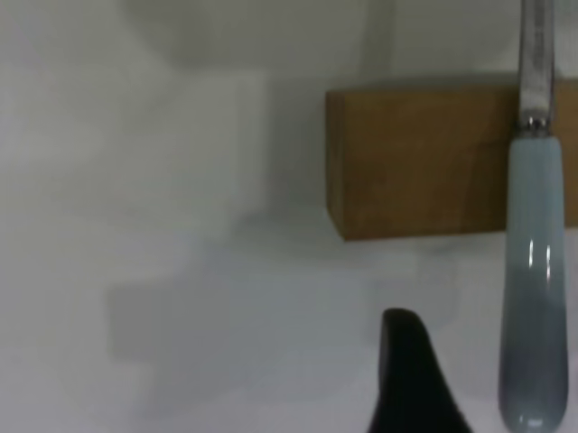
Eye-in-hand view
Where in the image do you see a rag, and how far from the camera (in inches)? Can't see any rag
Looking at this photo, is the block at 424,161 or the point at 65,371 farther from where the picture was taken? point at 65,371
